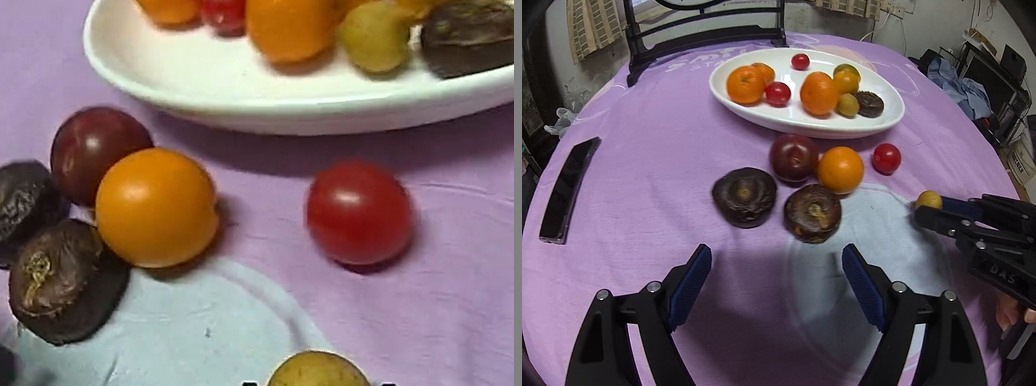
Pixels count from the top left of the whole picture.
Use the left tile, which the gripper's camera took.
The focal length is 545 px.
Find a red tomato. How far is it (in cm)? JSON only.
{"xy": [359, 214], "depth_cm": 14.7}
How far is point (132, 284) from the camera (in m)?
0.17
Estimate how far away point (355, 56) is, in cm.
19.2
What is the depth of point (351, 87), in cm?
19.8
